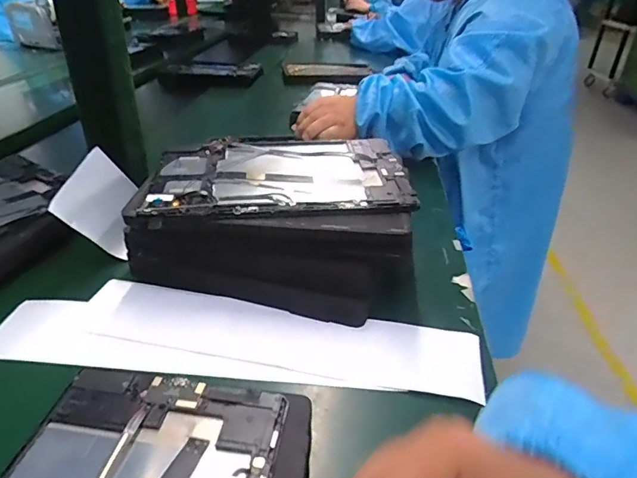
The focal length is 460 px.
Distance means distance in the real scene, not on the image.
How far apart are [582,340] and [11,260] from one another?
1.626m

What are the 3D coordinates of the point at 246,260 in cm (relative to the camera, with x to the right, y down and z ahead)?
(-6.5, 1.9, 41.8)

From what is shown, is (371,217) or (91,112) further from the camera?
(91,112)

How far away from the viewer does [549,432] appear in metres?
0.217

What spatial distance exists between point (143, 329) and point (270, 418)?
16.1 centimetres

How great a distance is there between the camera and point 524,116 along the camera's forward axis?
0.761 m

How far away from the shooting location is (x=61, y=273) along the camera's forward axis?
0.456 meters

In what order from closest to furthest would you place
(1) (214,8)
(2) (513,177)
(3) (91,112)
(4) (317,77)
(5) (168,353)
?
(5) (168,353) < (3) (91,112) < (2) (513,177) < (4) (317,77) < (1) (214,8)

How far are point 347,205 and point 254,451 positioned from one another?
0.208 m

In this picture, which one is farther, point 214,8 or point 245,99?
point 214,8

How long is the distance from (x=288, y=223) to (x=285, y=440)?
0.170 meters

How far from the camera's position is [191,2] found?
229.3 centimetres

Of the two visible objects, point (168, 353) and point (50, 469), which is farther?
point (168, 353)

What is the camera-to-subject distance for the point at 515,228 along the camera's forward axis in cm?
86.5

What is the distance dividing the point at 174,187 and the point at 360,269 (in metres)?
0.184

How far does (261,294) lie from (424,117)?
39.0cm

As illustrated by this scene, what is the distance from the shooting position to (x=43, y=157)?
0.588m

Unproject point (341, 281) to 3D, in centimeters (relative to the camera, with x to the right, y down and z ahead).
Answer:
(2.0, 3.7, 40.6)

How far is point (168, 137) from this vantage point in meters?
1.318

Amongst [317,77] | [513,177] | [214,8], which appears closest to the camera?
[513,177]

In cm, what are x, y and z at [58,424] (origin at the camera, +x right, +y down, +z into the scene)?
(-16.2, 11.6, 28.7)

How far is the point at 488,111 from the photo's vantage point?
2.277ft

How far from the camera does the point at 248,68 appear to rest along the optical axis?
3.979 ft
